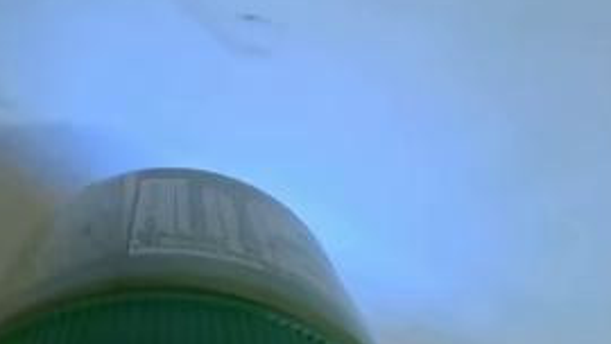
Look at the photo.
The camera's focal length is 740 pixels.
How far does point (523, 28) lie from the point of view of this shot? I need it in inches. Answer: Approx. 7.3 inches
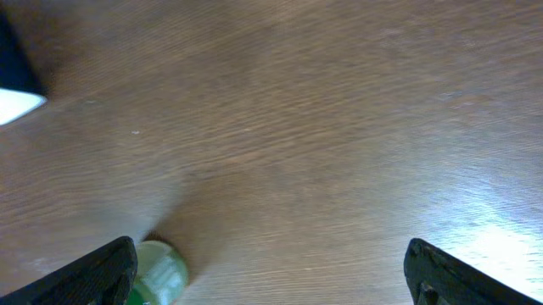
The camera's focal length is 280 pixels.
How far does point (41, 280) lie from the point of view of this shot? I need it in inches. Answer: Approx. 2.5 inches
